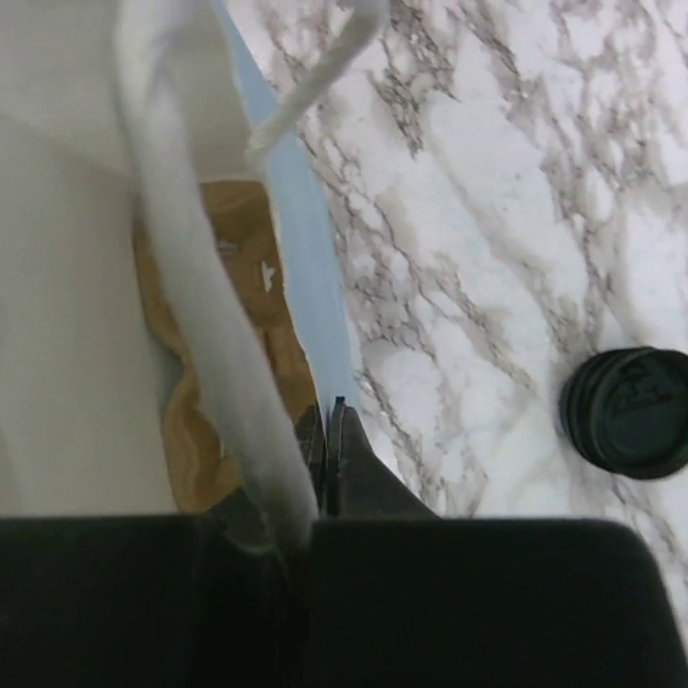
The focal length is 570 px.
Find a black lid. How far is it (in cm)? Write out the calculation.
Pixel: (639, 419)
Edges: (638, 350), (638, 478)
Apparent span = 478 − 350 = 128 px
Actual span ≈ 8.9 cm
Depth = focal length × actual span ÷ apparent span = 570 × 8.9 ÷ 128 = 39.6 cm
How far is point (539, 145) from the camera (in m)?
0.434
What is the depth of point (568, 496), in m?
0.428
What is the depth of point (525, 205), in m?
0.431
